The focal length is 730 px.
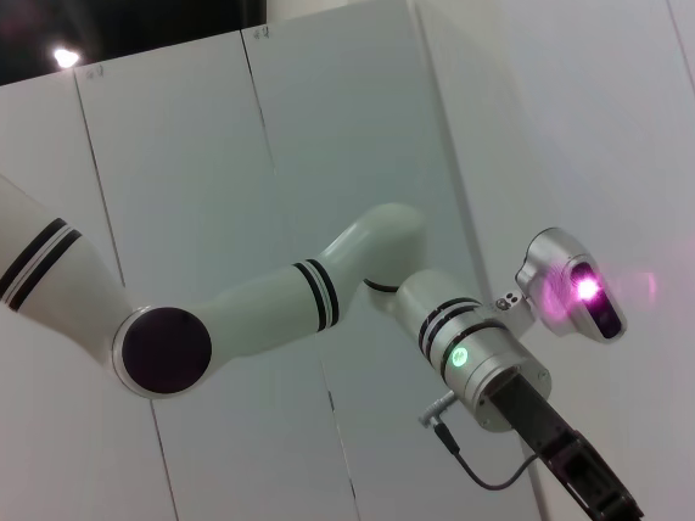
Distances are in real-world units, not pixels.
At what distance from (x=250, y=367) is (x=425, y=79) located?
775mm

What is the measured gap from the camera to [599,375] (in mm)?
1113

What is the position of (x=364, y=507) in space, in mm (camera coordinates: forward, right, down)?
(1580, 37, 531)

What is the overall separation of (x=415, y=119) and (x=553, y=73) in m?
0.66

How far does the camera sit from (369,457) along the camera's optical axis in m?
1.60

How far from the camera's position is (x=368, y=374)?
163.0 centimetres

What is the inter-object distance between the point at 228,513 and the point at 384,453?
35.8 cm

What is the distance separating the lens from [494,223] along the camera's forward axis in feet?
4.75

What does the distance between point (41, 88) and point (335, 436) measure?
3.412 ft

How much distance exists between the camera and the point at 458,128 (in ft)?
5.10

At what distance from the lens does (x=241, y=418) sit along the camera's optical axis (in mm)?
1615

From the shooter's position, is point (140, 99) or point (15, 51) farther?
point (15, 51)

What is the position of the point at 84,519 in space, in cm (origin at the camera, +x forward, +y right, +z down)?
(155.7, -55.5, 54.7)

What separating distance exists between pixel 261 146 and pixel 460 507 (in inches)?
36.15

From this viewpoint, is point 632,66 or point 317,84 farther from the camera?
point 317,84

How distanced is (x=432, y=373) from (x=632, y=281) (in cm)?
71.9

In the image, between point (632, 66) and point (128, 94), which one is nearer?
point (632, 66)

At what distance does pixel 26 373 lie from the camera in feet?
5.24

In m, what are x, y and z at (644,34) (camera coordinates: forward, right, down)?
(0.841, 0.333, -0.253)

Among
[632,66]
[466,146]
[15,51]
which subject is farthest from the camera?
[15,51]

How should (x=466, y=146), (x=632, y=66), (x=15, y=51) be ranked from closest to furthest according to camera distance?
1. (x=632, y=66)
2. (x=466, y=146)
3. (x=15, y=51)

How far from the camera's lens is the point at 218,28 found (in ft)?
17.43

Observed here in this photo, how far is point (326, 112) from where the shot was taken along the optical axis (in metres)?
1.72
